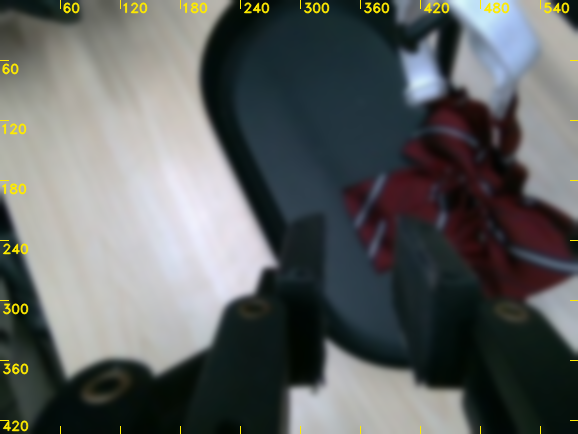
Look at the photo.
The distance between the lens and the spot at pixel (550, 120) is 26 cm.
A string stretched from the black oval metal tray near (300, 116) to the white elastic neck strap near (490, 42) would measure 21 cm.
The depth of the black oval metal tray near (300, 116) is 30 cm.
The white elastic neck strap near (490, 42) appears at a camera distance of 10 cm.
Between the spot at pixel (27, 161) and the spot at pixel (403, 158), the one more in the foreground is the spot at pixel (403, 158).
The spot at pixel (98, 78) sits 36 cm from the camera.
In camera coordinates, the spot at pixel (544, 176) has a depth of 25 cm.
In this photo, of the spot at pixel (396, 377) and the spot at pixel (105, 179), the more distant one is the spot at pixel (105, 179).
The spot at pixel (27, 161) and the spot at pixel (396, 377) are 35 cm apart.
